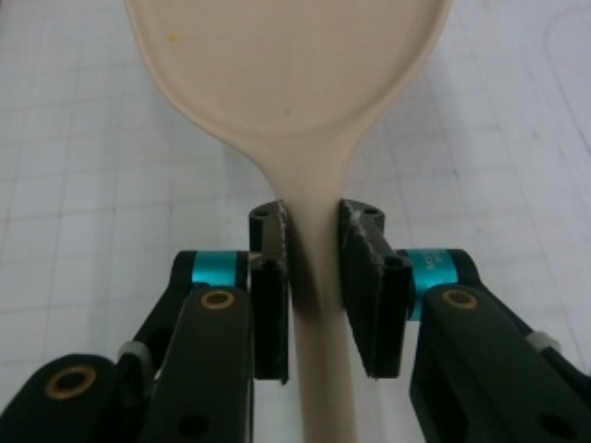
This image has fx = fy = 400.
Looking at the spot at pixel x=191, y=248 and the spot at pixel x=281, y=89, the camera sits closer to the spot at pixel x=281, y=89.
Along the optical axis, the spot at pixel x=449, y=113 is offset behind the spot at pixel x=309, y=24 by 74 mm.
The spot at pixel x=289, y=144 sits 105 mm from the camera.
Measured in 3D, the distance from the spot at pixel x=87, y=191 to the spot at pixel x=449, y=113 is 160 mm.
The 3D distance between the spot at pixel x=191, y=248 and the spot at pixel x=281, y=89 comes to 78 mm.
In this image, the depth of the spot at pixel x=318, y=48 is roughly 104 mm.
